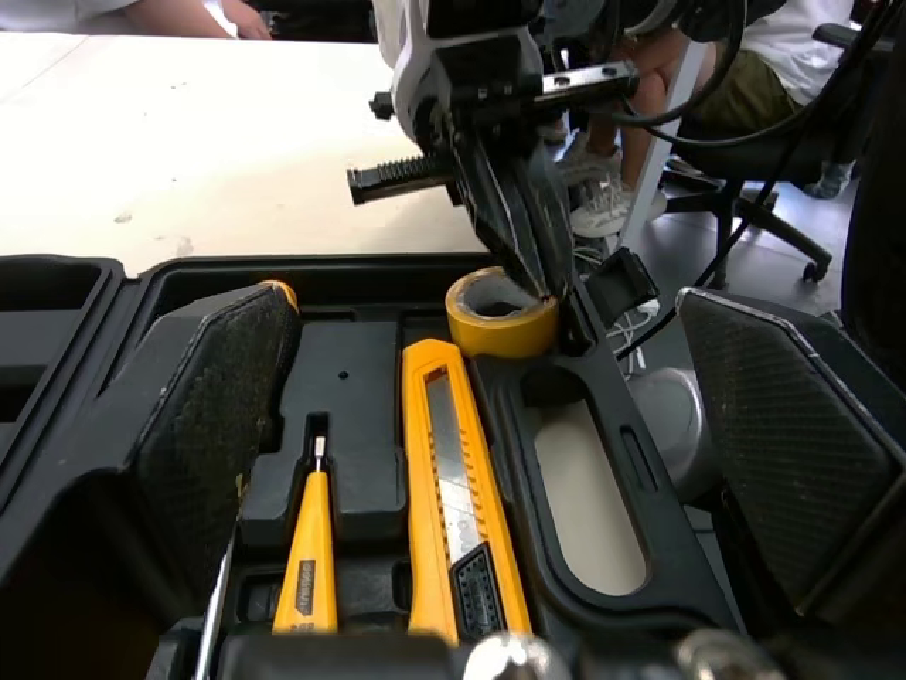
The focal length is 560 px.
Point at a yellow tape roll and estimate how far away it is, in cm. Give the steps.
Position in the image: (496, 319)
Edges: (448, 313), (557, 313)
Size in pixels = 557 − 448 = 109 px
True size ≈ 4.2 cm
Depth = focal length × true size / size in pixels = 560 × 4.2 / 109 = 21.6 cm
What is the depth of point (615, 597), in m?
0.151
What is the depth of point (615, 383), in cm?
20.4
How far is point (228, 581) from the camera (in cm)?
15.8
